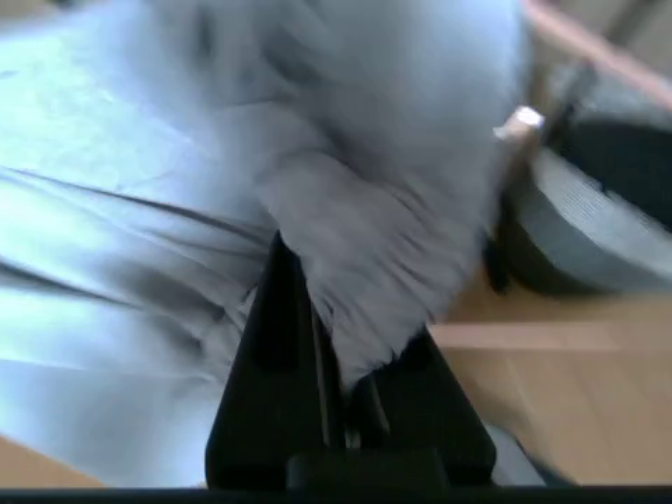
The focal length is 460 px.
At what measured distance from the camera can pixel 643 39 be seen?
1.110 m

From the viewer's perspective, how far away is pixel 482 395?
1.140 m

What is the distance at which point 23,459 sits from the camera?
1.075m

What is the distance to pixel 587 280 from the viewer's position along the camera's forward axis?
107.9cm
